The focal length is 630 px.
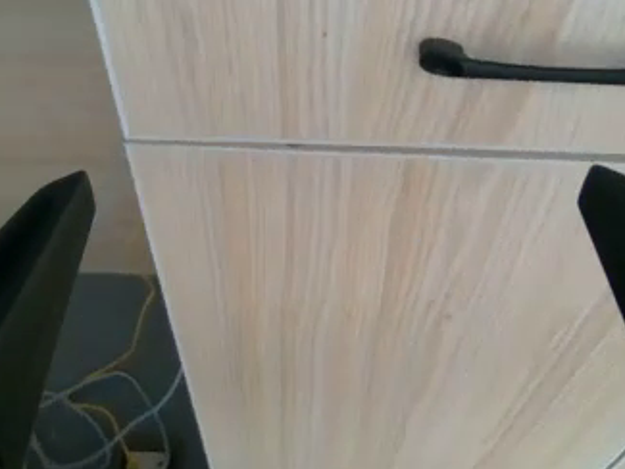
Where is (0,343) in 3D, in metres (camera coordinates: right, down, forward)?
(-0.039, 0.014, 0.079)

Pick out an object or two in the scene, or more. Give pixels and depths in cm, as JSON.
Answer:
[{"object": "black handle", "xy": [552, 66], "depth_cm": 34.0}]

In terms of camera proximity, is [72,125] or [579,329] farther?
[72,125]

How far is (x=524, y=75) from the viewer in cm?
32.5

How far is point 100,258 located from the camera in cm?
125.9

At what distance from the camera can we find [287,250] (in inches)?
18.47

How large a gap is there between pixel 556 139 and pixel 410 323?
0.230 metres

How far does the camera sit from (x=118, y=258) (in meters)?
1.252

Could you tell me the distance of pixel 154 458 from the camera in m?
1.067

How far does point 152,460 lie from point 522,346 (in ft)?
2.317

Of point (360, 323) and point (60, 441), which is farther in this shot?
point (60, 441)

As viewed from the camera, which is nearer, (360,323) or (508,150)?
(508,150)

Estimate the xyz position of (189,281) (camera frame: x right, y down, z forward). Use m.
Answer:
(-0.097, 0.037, 0.499)

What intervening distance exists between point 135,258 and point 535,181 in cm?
98.8

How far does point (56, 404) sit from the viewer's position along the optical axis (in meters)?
1.112

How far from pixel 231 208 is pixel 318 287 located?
0.388ft

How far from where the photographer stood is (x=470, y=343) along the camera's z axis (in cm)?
59.5

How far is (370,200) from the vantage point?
0.424 meters
